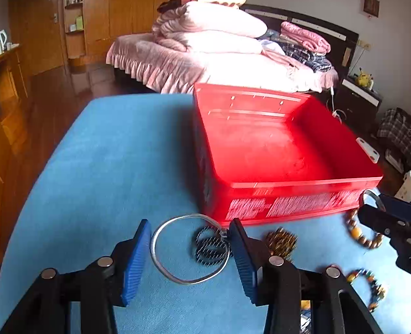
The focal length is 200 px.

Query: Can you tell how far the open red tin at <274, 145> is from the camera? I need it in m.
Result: 0.322 meters
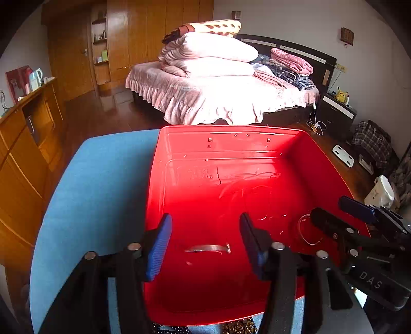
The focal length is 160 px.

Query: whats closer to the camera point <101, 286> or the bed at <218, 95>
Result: Point <101, 286>
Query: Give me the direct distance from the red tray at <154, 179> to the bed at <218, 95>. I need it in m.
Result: 0.765 meters
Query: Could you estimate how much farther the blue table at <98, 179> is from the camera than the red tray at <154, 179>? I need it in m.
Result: 0.069 meters
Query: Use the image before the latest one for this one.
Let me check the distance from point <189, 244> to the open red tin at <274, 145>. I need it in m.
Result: 0.222 meters
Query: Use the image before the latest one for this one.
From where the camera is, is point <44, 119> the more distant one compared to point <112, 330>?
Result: Yep
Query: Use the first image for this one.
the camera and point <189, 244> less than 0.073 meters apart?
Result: Nope
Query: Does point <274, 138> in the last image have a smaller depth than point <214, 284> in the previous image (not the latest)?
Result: Nope
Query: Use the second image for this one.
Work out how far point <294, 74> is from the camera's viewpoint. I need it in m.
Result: 1.143 meters
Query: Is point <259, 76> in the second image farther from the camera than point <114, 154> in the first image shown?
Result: Yep
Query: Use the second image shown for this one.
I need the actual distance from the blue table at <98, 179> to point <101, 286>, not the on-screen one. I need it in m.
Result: 0.225 meters
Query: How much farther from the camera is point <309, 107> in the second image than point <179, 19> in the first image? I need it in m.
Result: 0.579 meters
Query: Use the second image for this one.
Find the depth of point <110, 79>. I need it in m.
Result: 2.196 meters
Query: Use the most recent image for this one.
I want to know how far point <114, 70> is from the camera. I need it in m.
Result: 2.095 meters
